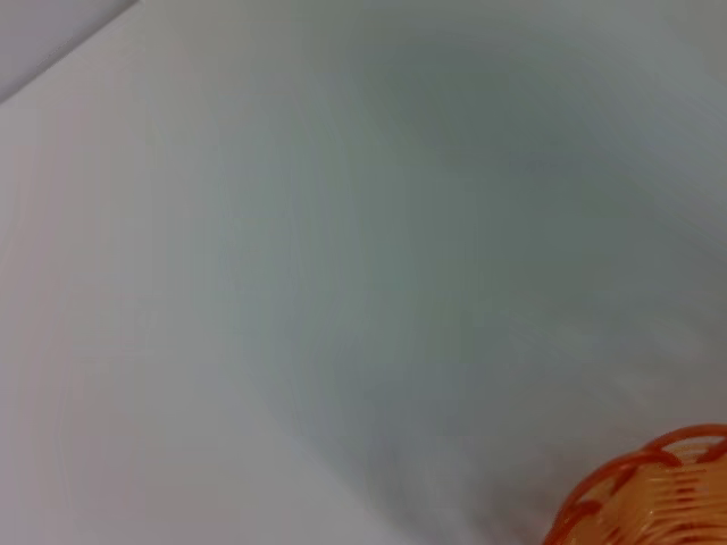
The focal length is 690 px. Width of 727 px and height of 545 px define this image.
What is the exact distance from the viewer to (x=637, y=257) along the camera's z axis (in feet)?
0.799

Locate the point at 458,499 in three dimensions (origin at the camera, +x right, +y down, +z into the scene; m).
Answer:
(0.032, 0.070, 0.217)

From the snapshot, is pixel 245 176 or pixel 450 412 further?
pixel 245 176

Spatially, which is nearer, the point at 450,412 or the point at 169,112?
the point at 450,412

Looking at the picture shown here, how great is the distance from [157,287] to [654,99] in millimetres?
199

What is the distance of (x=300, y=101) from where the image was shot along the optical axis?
272 mm

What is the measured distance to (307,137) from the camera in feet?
0.872

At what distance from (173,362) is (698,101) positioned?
0.712 ft

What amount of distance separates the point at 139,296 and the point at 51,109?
0.092 metres

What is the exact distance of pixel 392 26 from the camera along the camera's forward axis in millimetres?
284

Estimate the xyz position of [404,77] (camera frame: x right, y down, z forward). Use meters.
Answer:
(0.019, -0.078, 0.274)

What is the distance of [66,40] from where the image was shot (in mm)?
283

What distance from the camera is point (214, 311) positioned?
24.2 cm

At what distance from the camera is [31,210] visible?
26.3 cm

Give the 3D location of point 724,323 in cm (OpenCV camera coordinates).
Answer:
(12.3, 1.6, 23.4)

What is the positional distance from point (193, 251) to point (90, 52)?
102 mm

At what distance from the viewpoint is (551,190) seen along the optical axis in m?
0.254

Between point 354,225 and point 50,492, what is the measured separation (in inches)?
5.29

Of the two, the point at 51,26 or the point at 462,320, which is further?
the point at 51,26

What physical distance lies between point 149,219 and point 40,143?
59mm

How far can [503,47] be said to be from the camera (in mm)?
278
